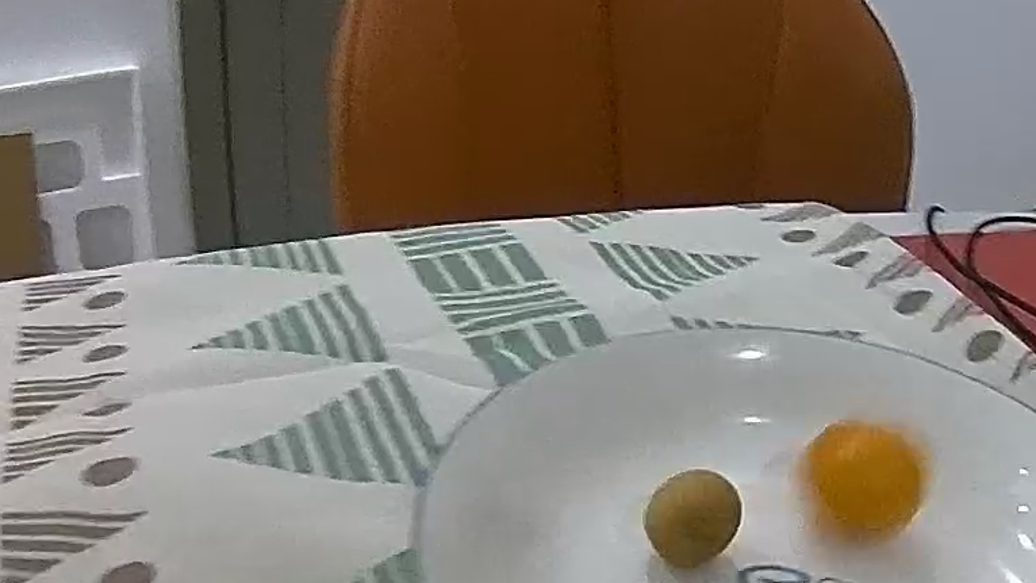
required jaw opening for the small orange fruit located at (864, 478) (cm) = 4
